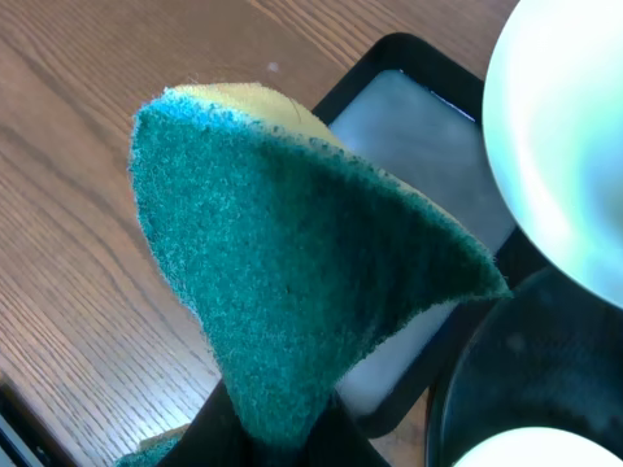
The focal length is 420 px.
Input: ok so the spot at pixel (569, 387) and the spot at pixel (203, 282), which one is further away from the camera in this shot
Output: The spot at pixel (569, 387)
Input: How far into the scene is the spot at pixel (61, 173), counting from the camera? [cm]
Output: Around 34.7 cm
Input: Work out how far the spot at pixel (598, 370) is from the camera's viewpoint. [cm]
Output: Around 32.5 cm
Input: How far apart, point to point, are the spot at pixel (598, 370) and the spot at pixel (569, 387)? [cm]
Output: Around 2.6 cm
